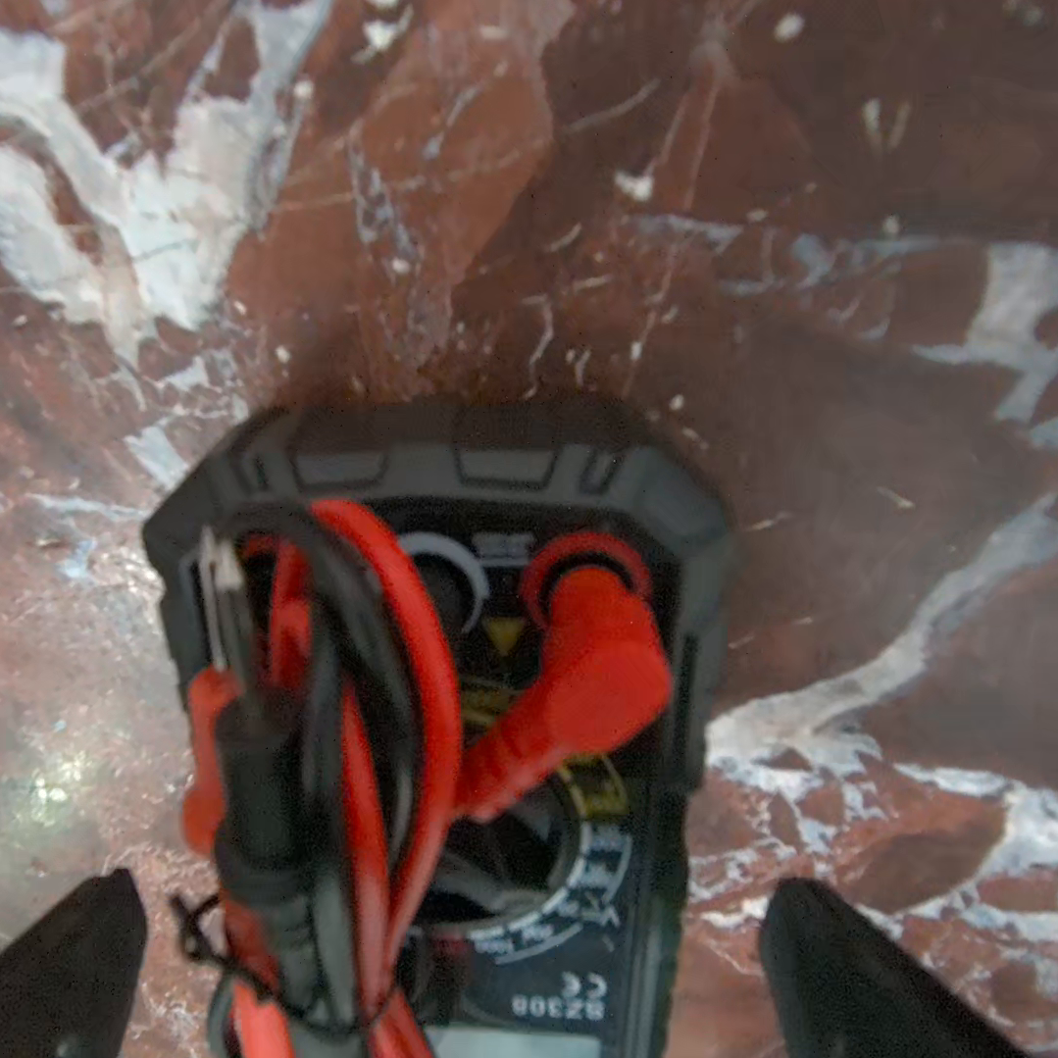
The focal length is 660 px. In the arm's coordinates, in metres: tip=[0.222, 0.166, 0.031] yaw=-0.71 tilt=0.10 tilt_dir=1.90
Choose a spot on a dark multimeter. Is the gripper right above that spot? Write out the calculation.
Dark multimeter: pixel (543, 954)
Spot straight below the gripper: (449, 904)
Gap right in the image ≈ 0.013 m
Gap up in the image ≈ -0.006 m
Image right, in the arm's axes = (cos(yaw), sin(yaw)) = (cos(-0.71), sin(-0.71)) = (0.758, -0.652)
Image up, in the arm's axes = (-sin(yaw), cos(yaw)) = (0.652, 0.758)
Move = gap right * image right + gap up * image up = 0.013 * (0.758, -0.652) + (-0.006) * (0.652, 0.758) = (0.006, -0.013) m
Target = tip + move = (0.222, 0.166) + (0.006, -0.013) = (0.228, 0.153) m
Distance to move = sqrt(0.006^2 + (-0.013)^2) = 0.014 m
Lined up (within 0.02 m)? 0.014 < 0.02, so yes
